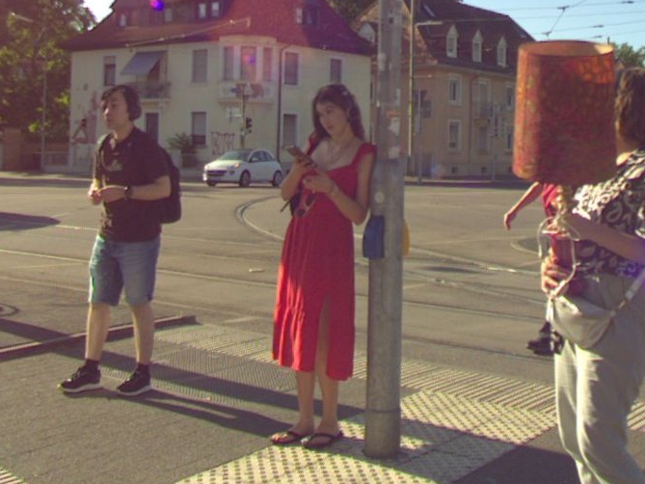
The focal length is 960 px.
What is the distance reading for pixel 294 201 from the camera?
15.2ft

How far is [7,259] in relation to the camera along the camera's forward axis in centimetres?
1176

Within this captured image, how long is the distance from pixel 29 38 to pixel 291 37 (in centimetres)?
2062

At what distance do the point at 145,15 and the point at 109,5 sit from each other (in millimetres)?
2913

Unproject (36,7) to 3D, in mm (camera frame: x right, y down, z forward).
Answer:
(-18261, -14537, 60401)

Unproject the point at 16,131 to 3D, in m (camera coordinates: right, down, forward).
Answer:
(-18.64, -6.59, 58.82)

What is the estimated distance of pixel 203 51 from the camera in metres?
51.3

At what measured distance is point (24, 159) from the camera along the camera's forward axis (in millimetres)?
59585

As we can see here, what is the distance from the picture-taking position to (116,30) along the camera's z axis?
5622cm

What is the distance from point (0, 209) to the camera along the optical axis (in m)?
20.4

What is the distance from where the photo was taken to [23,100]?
6064cm

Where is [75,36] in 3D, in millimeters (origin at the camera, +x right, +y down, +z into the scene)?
(-17099, -13827, 65788)

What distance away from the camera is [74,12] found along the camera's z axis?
203 feet

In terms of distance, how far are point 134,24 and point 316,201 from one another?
177 feet

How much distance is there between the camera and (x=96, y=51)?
185 feet
